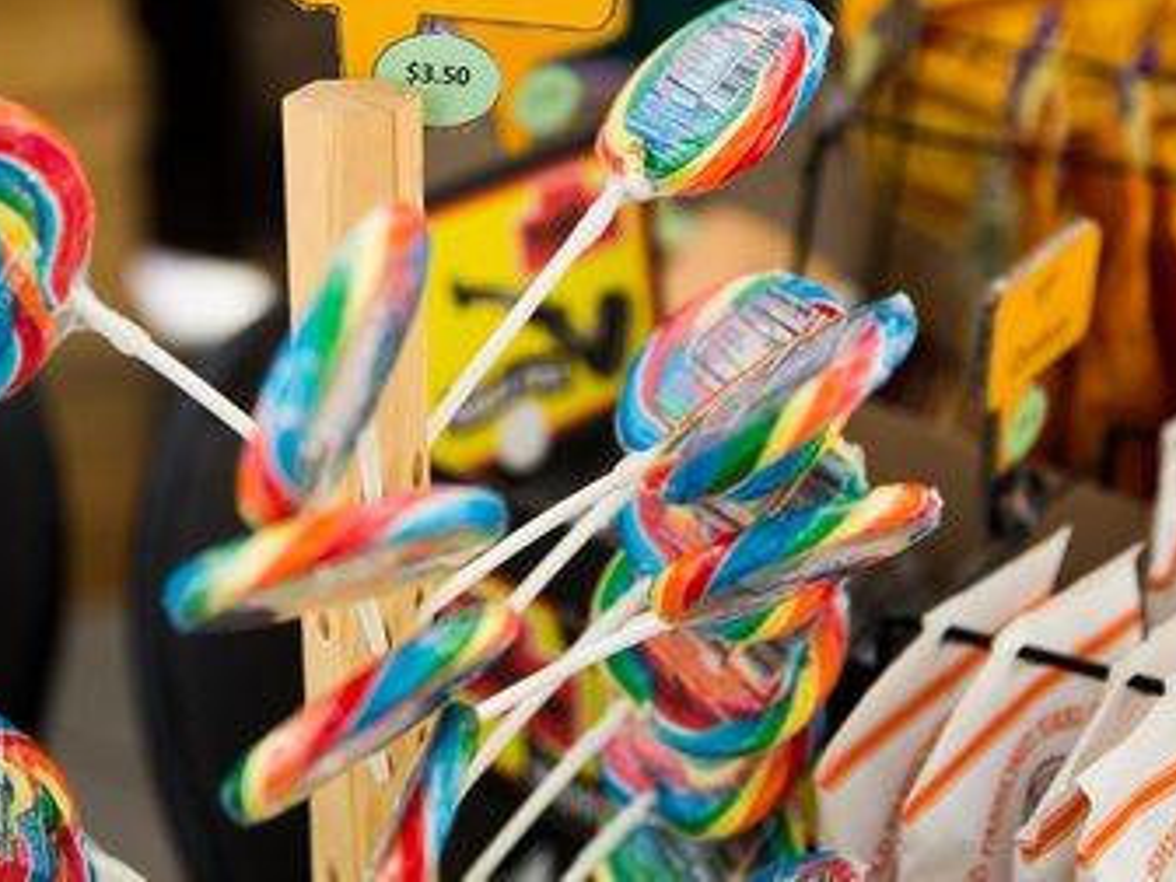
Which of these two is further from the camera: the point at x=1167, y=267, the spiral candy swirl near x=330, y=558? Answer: point at x=1167, y=267
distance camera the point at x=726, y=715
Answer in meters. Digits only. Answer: 0.885
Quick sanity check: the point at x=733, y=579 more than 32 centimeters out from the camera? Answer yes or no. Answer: Yes.
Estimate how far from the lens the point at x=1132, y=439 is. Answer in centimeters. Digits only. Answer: 116.2
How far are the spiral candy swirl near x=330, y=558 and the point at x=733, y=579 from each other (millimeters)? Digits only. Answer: 134
